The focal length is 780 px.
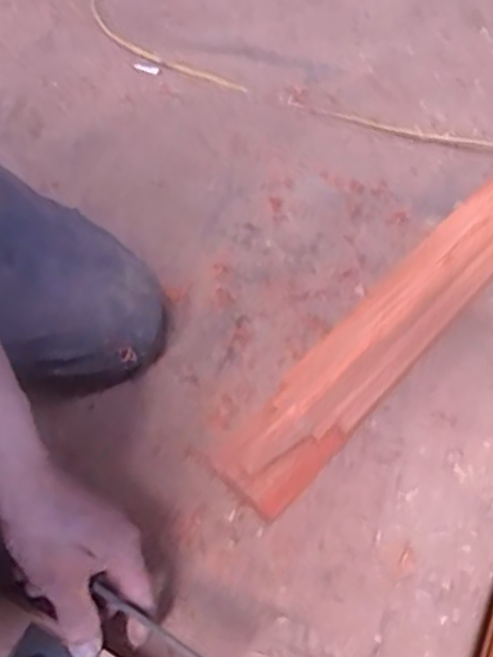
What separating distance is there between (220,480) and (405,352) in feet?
0.63

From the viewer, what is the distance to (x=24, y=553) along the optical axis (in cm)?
52.4

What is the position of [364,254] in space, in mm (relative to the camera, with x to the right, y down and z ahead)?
(126, -79, 818)

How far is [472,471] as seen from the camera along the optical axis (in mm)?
687

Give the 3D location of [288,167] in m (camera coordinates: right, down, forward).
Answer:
(0.049, -0.187, 0.886)

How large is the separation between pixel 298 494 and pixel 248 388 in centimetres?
12.3

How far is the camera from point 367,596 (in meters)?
0.63

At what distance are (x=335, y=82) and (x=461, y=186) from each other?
23.2 centimetres

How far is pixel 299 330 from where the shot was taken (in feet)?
2.52

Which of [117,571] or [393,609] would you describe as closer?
[117,571]

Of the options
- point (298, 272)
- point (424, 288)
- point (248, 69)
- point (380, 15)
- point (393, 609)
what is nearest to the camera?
point (393, 609)

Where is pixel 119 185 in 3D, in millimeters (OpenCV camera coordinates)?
(-141, -159, 857)

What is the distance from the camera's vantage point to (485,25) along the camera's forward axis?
1055 millimetres

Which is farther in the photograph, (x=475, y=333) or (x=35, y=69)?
(x=35, y=69)

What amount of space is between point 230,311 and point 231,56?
392 millimetres

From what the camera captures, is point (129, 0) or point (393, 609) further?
point (129, 0)

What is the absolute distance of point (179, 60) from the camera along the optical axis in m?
0.97

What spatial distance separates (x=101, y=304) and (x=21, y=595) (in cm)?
22.3

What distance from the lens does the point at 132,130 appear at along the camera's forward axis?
0.90 m

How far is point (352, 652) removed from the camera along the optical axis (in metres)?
0.61

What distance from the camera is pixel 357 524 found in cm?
65.9

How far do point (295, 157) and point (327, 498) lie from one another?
41.2 centimetres

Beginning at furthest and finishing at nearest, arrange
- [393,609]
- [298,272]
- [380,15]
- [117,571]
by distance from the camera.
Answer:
1. [380,15]
2. [298,272]
3. [393,609]
4. [117,571]
